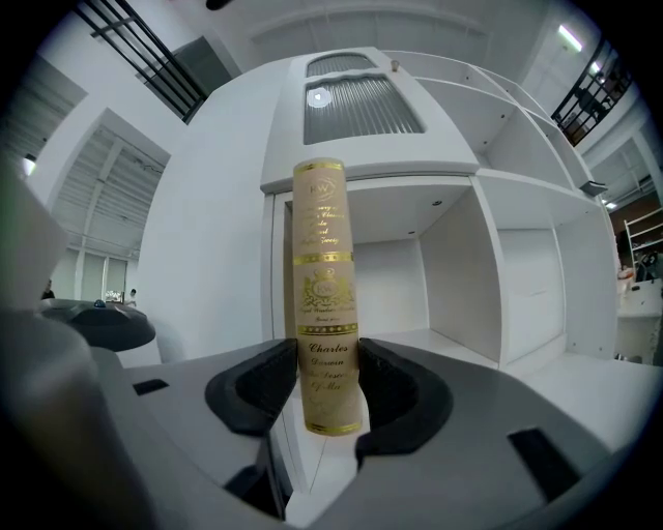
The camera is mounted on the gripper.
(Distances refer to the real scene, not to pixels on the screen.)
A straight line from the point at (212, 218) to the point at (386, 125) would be 63 cm long.
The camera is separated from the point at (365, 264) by 39 cm.
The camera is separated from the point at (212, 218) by 51 cm.
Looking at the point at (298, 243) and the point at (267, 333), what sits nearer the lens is the point at (298, 243).
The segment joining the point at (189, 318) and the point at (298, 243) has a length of 66 cm.
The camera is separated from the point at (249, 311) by 43 cm.
